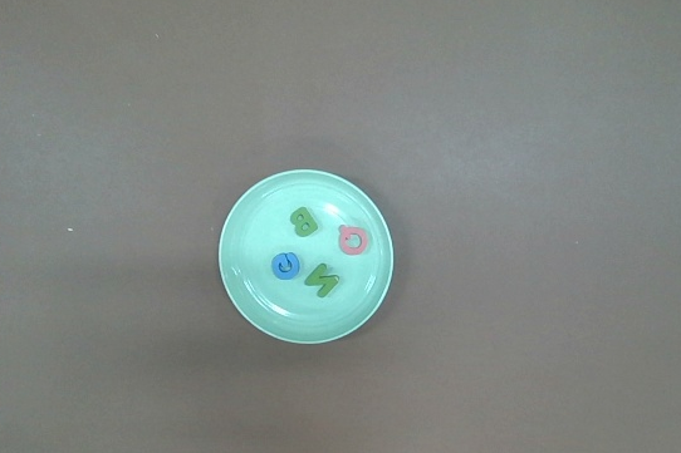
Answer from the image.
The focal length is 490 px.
The mint green plate width (m)?

0.196 m

Distance of the mint green plate from the lens (m)?

0.575 m

